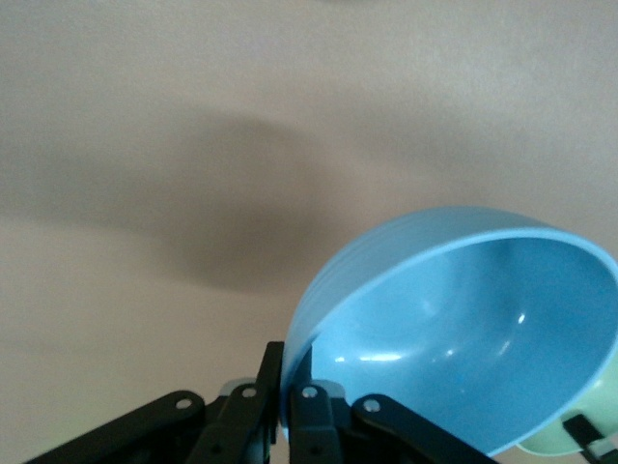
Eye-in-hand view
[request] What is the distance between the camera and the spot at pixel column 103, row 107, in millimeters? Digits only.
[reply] 233
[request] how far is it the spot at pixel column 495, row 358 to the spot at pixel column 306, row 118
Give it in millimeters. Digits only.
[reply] 181
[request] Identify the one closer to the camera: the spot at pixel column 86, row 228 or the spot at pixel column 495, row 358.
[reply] spot at pixel column 495, row 358
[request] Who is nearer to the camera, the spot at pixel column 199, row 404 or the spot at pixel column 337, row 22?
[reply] spot at pixel column 199, row 404
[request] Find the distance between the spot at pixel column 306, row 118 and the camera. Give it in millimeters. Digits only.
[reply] 250
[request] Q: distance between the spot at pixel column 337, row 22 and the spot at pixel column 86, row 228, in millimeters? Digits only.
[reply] 221
